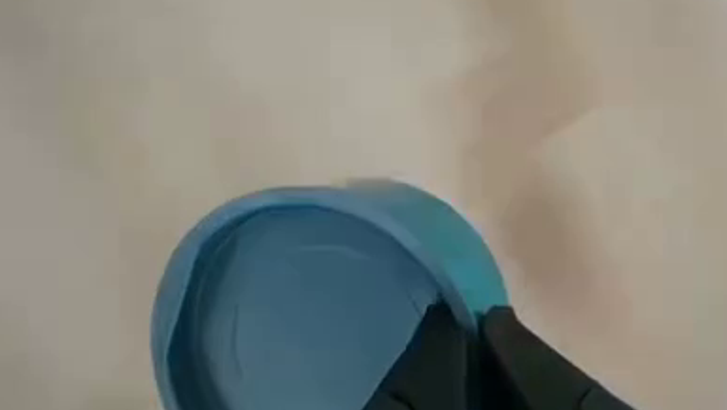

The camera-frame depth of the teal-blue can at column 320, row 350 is 11.8 centimetres.
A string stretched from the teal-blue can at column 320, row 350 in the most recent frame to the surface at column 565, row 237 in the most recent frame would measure 20.8 centimetres.
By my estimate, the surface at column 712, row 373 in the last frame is 30.4 centimetres from the camera.
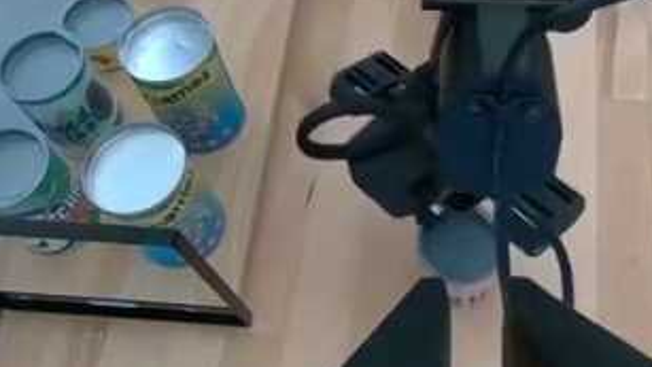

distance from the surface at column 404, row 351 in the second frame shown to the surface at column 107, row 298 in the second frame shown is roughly 48.9 centimetres
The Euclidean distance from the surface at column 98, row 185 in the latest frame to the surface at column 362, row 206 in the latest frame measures 21.4 centimetres.
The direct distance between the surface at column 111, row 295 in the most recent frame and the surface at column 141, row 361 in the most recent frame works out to 6.0 centimetres.
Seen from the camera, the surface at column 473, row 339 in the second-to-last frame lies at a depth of 9.1 centimetres.
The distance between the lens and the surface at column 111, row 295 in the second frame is 52.9 centimetres.
